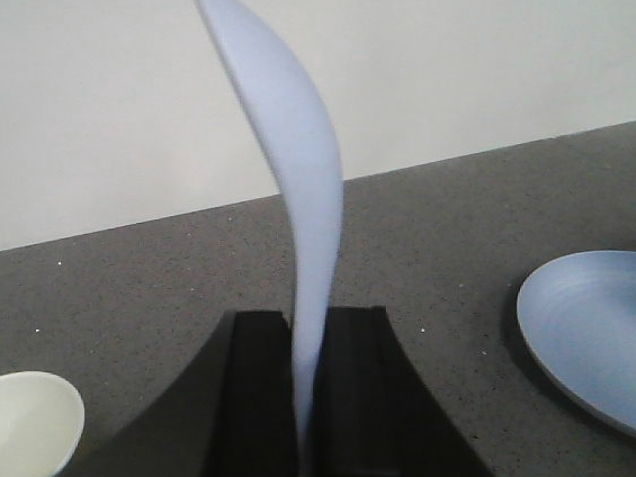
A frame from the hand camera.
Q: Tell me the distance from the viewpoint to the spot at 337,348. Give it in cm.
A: 9.7 centimeters.
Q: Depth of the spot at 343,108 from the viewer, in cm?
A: 70.5 centimeters.
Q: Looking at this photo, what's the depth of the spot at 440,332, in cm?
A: 51.5 centimeters.
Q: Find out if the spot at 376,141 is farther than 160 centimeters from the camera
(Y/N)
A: N.
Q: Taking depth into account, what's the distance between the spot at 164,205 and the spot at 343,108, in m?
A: 0.258 meters.
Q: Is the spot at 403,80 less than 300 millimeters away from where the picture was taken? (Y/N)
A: N.
